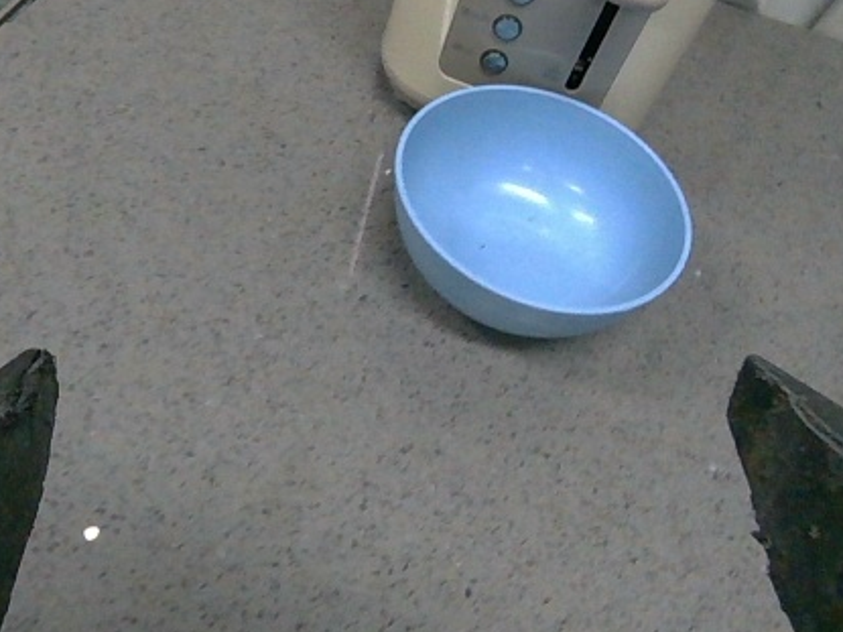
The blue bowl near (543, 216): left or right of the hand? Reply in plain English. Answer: Right, as far as I can tell.
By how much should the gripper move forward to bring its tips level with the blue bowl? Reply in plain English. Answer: The blue bowl is 28.9 centimetres ahead.
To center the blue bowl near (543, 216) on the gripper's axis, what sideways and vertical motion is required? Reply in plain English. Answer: Move 11.2 centimetres to the right and 13.2 centimetres down.
